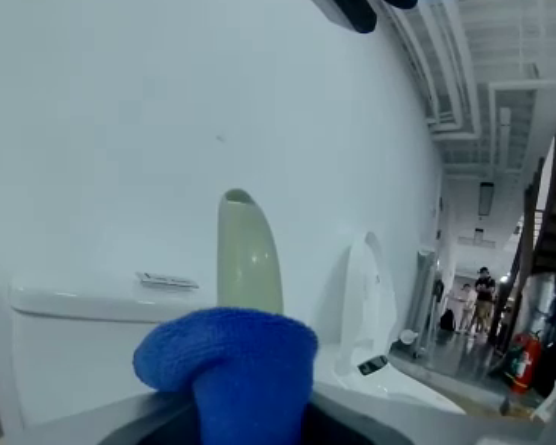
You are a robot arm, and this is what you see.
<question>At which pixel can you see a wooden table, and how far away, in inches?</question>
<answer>no wooden table visible</answer>
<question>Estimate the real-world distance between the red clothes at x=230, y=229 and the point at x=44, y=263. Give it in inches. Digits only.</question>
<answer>no red clothes visible</answer>
